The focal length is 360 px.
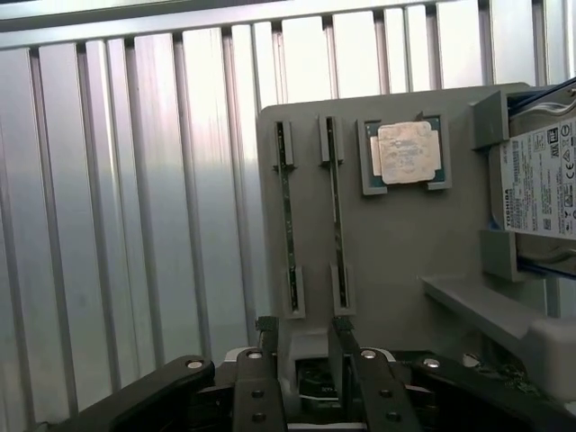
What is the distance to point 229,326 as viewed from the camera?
0.944 ft

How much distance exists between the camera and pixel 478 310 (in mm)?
196

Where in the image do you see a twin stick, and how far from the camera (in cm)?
(286, 211), 26.6 cm

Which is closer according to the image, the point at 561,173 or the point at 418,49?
the point at 561,173

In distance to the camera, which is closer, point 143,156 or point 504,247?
point 504,247

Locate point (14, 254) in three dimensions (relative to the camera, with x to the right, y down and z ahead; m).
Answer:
(-0.229, 0.028, 0.295)

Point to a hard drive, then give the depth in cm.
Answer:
(540, 175), 20.3 cm

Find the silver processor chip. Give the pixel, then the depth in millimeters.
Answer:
(407,153), 255 millimeters

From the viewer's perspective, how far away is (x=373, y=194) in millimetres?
269

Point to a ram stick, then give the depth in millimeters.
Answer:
(335, 211), 263 millimeters

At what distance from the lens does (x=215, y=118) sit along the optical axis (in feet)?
0.927

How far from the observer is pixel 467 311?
0.205 m

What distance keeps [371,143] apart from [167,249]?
0.590 ft

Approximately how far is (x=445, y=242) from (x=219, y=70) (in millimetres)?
222

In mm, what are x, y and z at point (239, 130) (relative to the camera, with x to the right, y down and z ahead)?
(-37, -71, 282)

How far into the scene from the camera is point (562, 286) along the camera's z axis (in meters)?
0.276

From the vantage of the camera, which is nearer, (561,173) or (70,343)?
(561,173)

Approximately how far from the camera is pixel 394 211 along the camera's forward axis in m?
0.269

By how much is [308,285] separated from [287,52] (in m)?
0.183

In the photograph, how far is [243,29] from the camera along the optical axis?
0.279 metres

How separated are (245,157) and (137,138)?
9.0 cm
